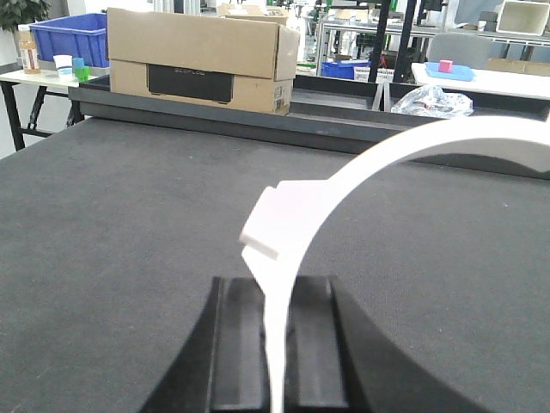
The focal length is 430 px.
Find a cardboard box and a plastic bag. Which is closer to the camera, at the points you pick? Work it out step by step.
Cardboard box: pixel (232, 64), depth ≈ 108.0 cm
Plastic bag: pixel (426, 101), depth ≈ 171.3 cm
Compare the depths: 108.0 < 171.3
Closer: cardboard box
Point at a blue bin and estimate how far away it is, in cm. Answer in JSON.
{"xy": [79, 36], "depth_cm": 177.9}
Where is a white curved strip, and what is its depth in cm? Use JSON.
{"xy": [290, 211], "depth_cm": 12.8}
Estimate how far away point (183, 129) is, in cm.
116.5
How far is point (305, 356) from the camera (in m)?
0.085
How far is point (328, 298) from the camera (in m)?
0.100
